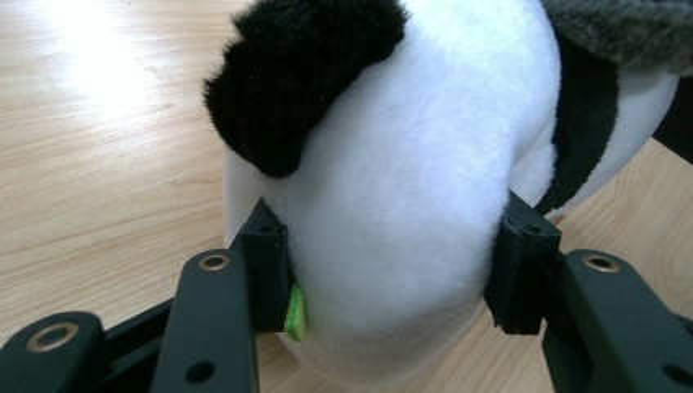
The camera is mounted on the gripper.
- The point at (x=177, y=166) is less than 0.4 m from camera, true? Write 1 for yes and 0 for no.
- 1
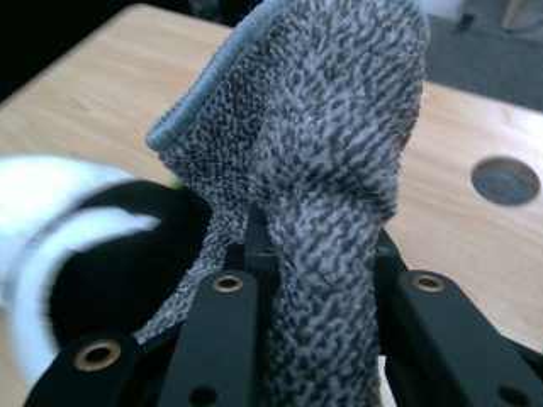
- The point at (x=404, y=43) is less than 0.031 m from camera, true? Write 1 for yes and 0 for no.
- 0
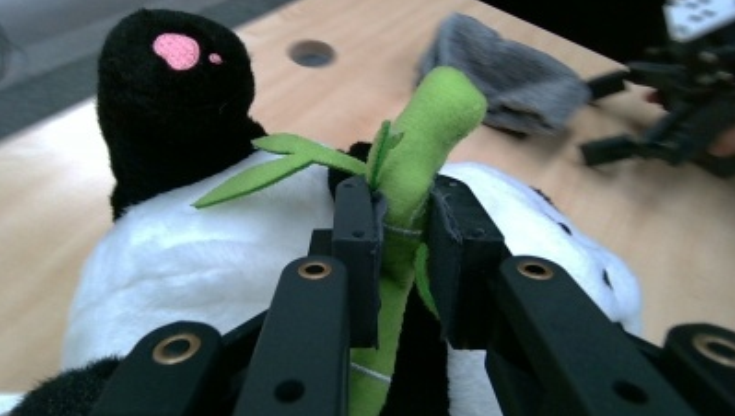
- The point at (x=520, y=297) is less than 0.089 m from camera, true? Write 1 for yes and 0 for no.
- 1
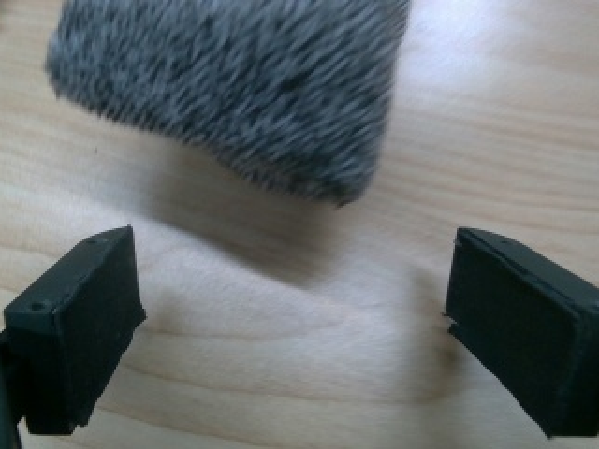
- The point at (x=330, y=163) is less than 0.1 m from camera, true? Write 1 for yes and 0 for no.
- 1
